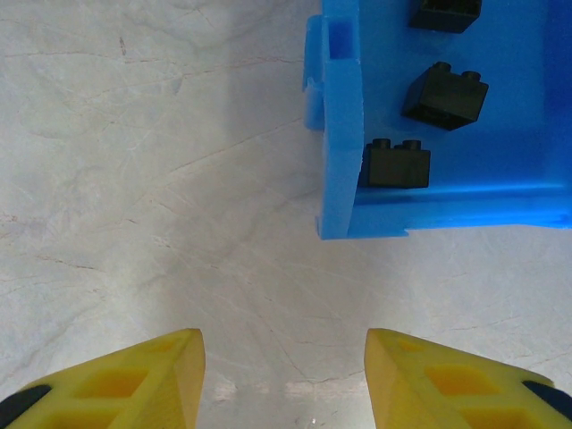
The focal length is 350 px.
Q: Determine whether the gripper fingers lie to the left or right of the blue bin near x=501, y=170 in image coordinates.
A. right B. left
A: B.
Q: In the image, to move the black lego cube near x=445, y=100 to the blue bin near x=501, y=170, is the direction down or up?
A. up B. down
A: B.
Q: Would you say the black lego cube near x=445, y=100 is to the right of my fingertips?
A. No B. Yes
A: B.
